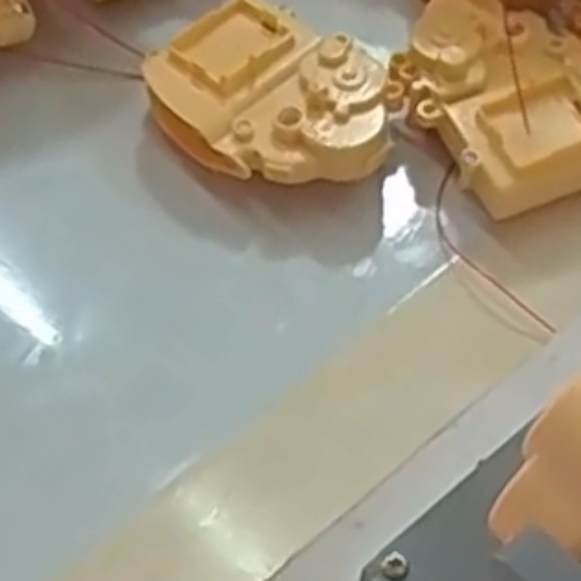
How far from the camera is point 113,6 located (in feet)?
1.642

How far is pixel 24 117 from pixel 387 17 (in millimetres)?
167

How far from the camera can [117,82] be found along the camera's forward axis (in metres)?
0.472

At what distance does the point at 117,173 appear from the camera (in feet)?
1.456

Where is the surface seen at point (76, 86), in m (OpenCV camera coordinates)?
(-0.090, -0.087, 0.472)

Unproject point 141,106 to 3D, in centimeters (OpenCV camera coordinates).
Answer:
(-6.2, -7.7, 46.2)

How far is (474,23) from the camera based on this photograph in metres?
0.429

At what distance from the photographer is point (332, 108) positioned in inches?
16.15

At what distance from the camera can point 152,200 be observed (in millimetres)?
437

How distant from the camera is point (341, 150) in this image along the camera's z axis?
411 mm

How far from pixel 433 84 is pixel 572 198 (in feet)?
0.226

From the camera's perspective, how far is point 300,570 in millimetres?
277

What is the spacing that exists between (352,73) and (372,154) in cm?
3.3

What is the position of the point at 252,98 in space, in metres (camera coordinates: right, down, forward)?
(-0.014, -0.074, 0.425)

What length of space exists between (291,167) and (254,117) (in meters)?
0.025

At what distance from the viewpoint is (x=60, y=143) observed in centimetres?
45.4
